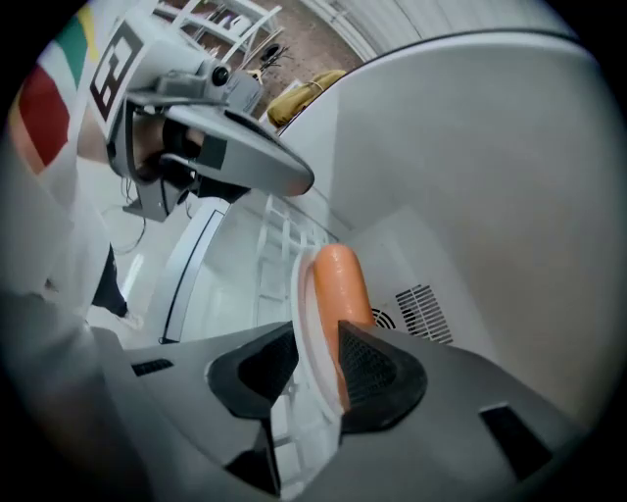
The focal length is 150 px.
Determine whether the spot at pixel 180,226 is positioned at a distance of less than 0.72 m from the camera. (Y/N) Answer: N
